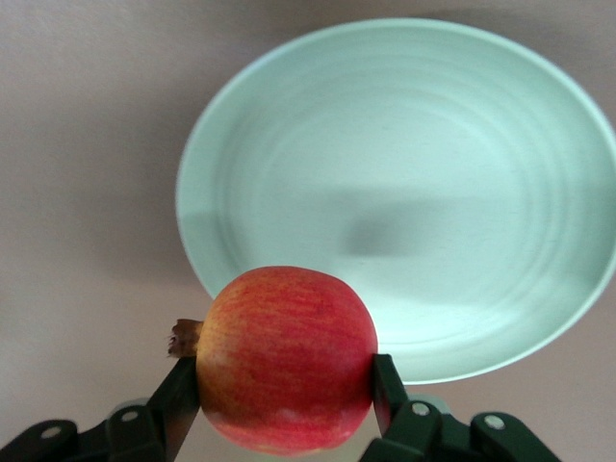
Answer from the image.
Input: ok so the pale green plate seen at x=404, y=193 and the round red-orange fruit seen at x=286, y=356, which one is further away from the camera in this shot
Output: The pale green plate.
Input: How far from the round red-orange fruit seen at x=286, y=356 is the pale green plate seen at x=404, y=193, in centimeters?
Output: 11.0 cm.
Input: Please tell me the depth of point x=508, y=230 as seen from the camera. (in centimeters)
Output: 19.4 cm.
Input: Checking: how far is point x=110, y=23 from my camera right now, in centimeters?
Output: 18.1 cm.
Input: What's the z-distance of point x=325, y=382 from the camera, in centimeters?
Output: 12.6 cm.
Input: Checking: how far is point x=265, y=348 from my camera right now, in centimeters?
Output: 12.6 cm.
